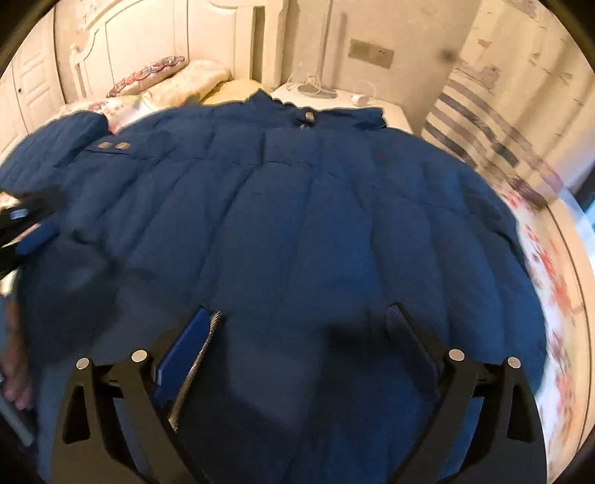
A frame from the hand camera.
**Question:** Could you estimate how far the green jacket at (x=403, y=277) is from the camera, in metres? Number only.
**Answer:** no green jacket visible

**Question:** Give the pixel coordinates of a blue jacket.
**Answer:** (x=298, y=209)

